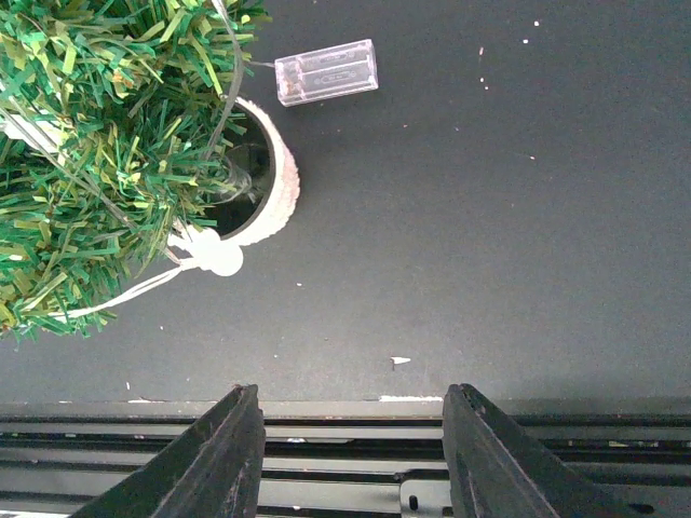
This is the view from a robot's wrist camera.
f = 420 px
In this image, the depth of the surface at <408, 48> is roughly 12.4 in.
From the lens, the small white disc at <222, 257> is about 7.2 in away.
The picture puts the surface at <355, 216> at a depth of 12.7 in.
In the real scene, the surface at <583, 148> and the small white disc at <222, 257> are separated by 10.0 in, point to point.
The picture puts the surface at <631, 89> at a depth of 11.1 in.
